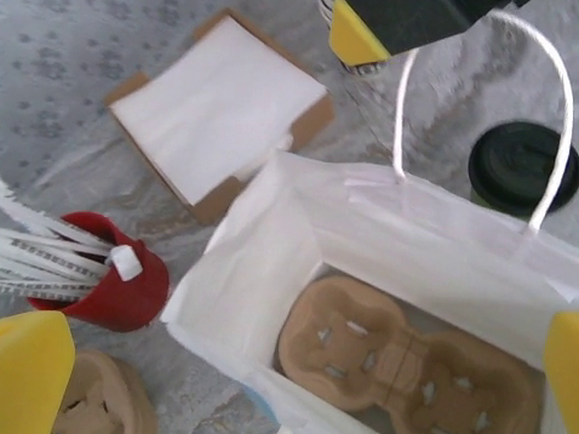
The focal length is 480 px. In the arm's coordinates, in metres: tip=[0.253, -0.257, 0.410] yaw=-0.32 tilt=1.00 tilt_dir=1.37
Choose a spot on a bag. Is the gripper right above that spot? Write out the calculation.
Bag: pixel (475, 267)
Going straight down, the gripper lands at: (389, 417)
Error right in the image ≈ 0.067 m
Error up in the image ≈ 0.077 m
Image right, in the arm's axes = (cos(yaw), sin(yaw)) = (cos(-0.32), sin(-0.32)) = (0.949, -0.315)
Image up, in the arm's axes = (-sin(yaw), cos(yaw)) = (0.315, 0.949)
Move = error right * image right + error up * image up = 0.067 * (0.949, -0.315) + 0.077 * (0.315, 0.949) = (0.088, 0.052) m
Target = tip + move = (0.253, -0.257) + (0.088, 0.052) = (0.341, -0.205) m
Length of the move = sqrt(0.088^2 + 0.052^2) = 0.102 m
Lined up (within 0.02 m)? 0.102 >= 0.02, so no
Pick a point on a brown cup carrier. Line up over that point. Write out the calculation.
Brown cup carrier: pixel (451, 389)
Going straight down, the gripper lands at: (389, 417)
Error right in the image ≈ 0.056 m
Error up in the image ≈ 0.022 m
Image right, in the arm's axes = (cos(yaw), sin(yaw)) = (cos(-0.32), sin(-0.32)) = (0.949, -0.315)
Image up, in the arm's axes = (-sin(yaw), cos(yaw)) = (0.315, 0.949)
Move = error right * image right + error up * image up = 0.056 * (0.949, -0.315) + 0.022 * (0.315, 0.949) = (0.060, 0.003) m
Target = tip + move = (0.253, -0.257) + (0.060, 0.003) = (0.313, -0.254) m
Length of the move = sqrt(0.060^2 + 0.003^2) = 0.060 m
Lined up already (within 0.02 m)? 0.060 >= 0.02, so no
